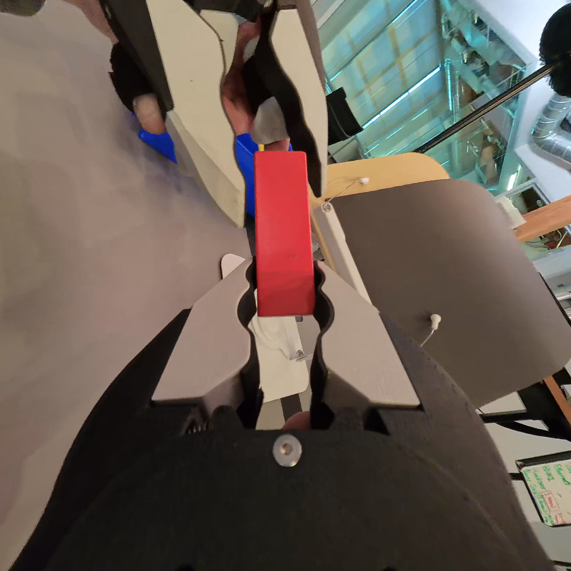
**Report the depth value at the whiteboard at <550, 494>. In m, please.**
I'd estimate 0.874 m.

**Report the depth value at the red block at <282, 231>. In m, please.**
I'd estimate 0.124 m.

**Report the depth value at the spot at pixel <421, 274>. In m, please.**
I'd estimate 0.301 m.

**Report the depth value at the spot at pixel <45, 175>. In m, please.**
I'd estimate 0.227 m.

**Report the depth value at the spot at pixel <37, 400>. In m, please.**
I'd estimate 0.166 m.

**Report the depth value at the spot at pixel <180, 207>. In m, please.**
I'd estimate 0.349 m.

